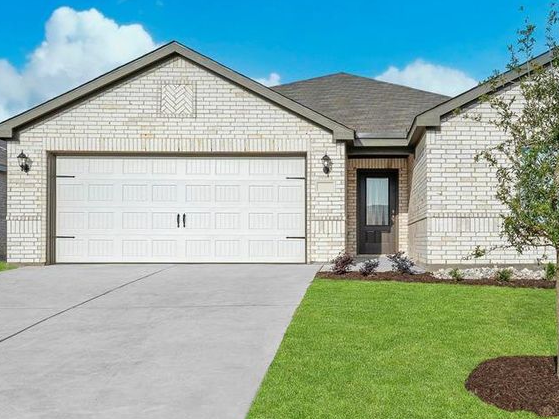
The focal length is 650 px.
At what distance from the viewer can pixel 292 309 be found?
33.7 ft

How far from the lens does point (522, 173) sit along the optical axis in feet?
21.0

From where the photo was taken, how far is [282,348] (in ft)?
26.3

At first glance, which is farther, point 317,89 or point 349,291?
point 317,89

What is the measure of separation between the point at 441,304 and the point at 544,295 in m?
2.55

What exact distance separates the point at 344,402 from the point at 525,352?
9.43 feet

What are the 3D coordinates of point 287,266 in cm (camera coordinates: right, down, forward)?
(21, 138, 1582)

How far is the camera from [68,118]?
673 inches

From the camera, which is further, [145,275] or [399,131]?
[399,131]

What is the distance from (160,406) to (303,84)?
2002 centimetres

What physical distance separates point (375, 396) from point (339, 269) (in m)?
7.83

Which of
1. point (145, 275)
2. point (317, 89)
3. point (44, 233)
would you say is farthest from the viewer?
point (317, 89)

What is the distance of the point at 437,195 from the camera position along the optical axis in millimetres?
14681

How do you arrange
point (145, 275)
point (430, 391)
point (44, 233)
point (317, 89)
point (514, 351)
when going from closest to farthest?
point (430, 391) < point (514, 351) < point (145, 275) < point (44, 233) < point (317, 89)

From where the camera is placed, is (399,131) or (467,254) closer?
(467,254)

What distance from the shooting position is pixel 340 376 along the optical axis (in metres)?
6.85

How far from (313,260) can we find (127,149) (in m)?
5.47

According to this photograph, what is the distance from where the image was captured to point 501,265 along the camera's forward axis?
14.5 meters

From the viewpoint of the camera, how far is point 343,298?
11.0 m

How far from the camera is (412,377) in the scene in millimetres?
6790

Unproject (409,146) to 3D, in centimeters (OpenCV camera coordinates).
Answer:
(369, -179, 1811)

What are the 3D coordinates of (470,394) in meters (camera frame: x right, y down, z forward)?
(1.86, 1.81, 6.24)

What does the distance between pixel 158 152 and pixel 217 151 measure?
149cm
